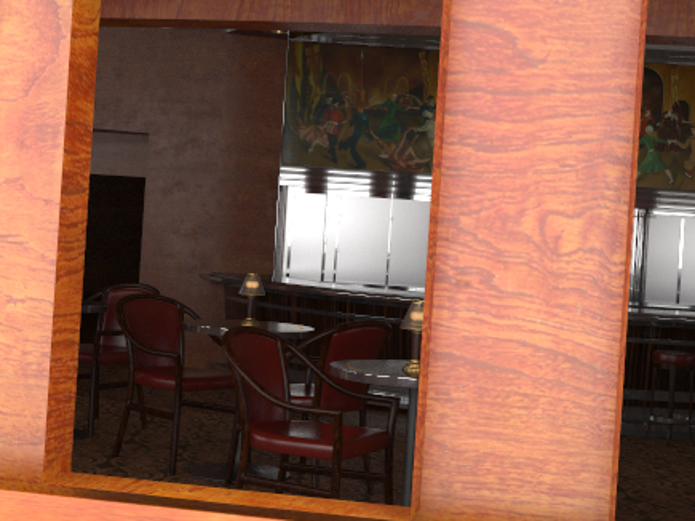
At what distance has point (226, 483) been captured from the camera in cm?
658

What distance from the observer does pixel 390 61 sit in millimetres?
15025

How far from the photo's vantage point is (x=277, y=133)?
49.1 ft

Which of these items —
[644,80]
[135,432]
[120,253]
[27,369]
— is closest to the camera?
[27,369]

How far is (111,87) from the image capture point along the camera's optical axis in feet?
47.8

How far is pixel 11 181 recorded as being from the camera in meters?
3.39

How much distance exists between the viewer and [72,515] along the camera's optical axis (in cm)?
313

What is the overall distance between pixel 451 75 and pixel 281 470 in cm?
281

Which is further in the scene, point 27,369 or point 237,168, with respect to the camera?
point 237,168

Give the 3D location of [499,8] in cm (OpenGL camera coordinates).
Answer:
(34, 56, -315)

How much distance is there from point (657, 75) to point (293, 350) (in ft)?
33.5

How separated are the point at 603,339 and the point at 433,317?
1.24 feet

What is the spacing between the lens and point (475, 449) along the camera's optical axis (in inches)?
125

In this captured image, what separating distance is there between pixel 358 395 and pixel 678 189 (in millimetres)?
10075

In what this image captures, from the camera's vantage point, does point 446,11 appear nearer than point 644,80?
Yes

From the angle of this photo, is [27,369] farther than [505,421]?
Yes

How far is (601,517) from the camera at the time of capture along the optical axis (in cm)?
314

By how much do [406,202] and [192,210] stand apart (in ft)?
7.57

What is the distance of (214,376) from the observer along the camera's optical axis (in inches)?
275

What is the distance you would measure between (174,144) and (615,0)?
39.1 feet

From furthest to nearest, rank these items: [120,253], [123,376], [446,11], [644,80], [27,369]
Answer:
[120,253] > [644,80] > [123,376] > [27,369] > [446,11]

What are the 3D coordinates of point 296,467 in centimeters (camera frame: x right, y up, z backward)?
(-20, -82, -562)

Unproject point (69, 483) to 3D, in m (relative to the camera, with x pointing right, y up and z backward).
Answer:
(-0.63, -0.50, -3.22)
